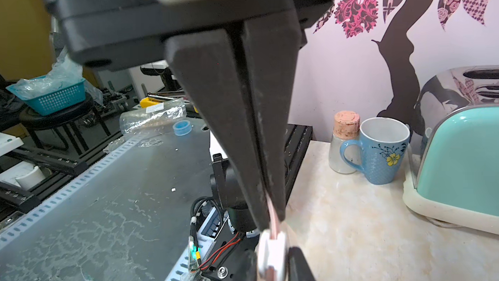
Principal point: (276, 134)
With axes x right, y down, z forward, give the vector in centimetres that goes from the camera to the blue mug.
(21.1, 1.2, 45.0)
